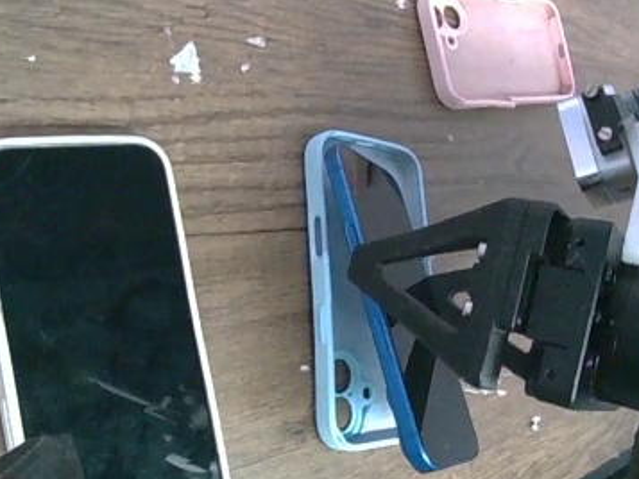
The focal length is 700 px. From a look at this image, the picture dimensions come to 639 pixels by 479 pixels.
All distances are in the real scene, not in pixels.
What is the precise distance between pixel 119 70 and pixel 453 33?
0.758ft

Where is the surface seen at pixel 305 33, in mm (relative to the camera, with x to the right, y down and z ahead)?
(-7, -106, 358)

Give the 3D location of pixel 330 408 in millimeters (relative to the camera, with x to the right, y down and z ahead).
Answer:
(5, 75, 314)

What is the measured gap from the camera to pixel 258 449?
11.84 inches

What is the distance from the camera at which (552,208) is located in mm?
236

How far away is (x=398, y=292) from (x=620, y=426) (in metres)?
0.309

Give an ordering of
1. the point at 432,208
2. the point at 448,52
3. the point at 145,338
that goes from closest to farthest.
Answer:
the point at 145,338 → the point at 432,208 → the point at 448,52

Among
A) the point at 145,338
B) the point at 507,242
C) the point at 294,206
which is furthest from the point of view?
the point at 294,206

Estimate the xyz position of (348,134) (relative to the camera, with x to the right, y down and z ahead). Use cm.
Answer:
(1.5, -5.3, 35.3)

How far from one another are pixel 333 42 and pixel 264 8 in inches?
1.77

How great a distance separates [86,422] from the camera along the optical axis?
0.246 m

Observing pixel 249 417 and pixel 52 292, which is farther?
pixel 249 417

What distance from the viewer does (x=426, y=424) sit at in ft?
0.917

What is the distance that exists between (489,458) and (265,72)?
245mm

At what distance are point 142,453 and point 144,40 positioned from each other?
0.167 m

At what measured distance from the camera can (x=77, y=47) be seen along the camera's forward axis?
27.8 cm

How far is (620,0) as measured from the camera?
0.611m

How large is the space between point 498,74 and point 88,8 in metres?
0.276

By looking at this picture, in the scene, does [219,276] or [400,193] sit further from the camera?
[400,193]

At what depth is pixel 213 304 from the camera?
299 millimetres

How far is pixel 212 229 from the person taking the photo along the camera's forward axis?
11.95 inches

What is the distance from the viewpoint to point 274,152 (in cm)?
33.2

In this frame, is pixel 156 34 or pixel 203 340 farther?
pixel 156 34
